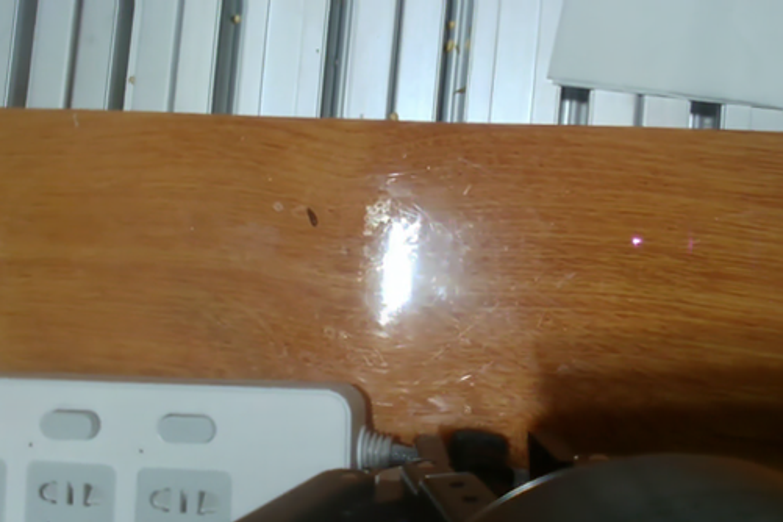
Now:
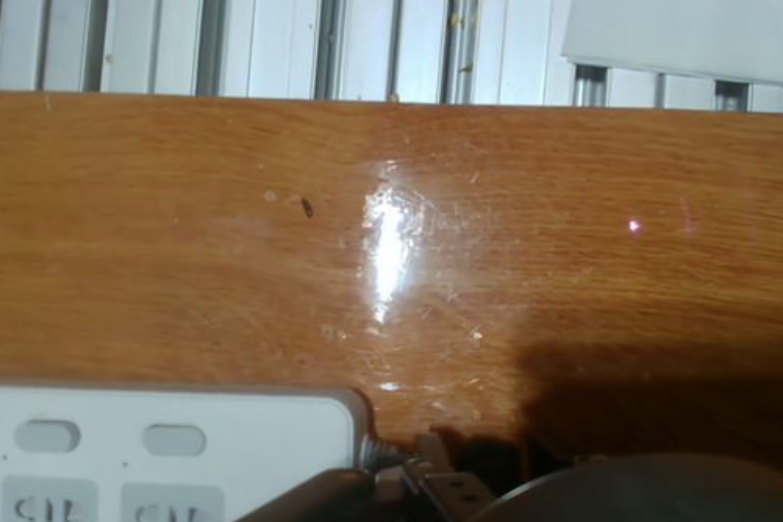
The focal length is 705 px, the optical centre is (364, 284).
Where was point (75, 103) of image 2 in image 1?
[101, 121]
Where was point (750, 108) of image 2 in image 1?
[723, 126]
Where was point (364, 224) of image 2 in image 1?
[365, 232]
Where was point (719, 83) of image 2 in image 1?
[694, 103]
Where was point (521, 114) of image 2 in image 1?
[510, 132]
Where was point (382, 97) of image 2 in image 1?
[382, 116]
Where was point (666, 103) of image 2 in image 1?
[645, 122]
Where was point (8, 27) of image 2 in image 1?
[40, 51]
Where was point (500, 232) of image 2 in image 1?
[491, 240]
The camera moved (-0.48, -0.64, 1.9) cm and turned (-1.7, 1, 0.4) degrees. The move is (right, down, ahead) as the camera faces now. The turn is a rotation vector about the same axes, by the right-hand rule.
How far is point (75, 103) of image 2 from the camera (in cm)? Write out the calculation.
Match in image 1: (101, 121)
Lens distortion: small
Corrected for the turn = (101, 121) rotated by (1.7, -1, -0.4) degrees = (84, 100)
Parallax in x = 84 − 75 = 9 px, too small to triangulate
Depth ≈ 26.6 cm
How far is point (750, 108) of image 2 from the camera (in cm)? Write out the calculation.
Match in image 1: (723, 126)
Lens distortion: small
Corrected for the turn = (723, 126) rotated by (1.7, -1, -0.4) degrees = (709, 103)
Parallax in x = 709 − 750 = -41 px
Pixels from centre = 709 − 364 = 345 px
Depth = (focal length × move right − pixels from centre × move ahead) / parallax = (705 × (-0.48) − 345 × 1.9) / (-41) = (-338.4 − 655.5) / (-41) = -993.9 / (-41) = 24.2 cm
